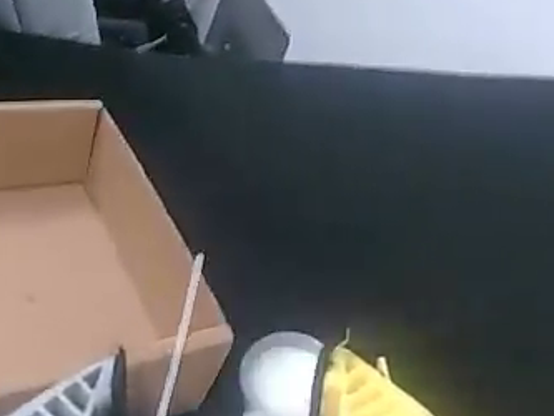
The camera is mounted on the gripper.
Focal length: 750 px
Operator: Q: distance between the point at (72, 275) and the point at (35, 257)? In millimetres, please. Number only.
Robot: 20
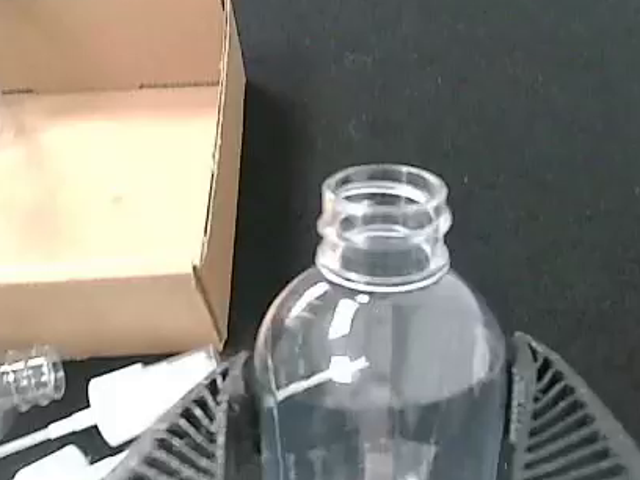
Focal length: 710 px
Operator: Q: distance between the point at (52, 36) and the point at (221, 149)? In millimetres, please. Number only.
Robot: 131
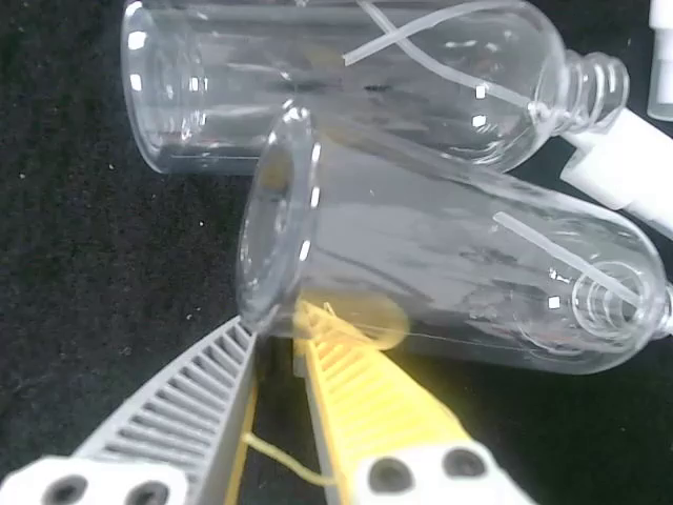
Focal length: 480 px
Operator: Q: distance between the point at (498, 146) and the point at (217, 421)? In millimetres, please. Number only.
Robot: 94
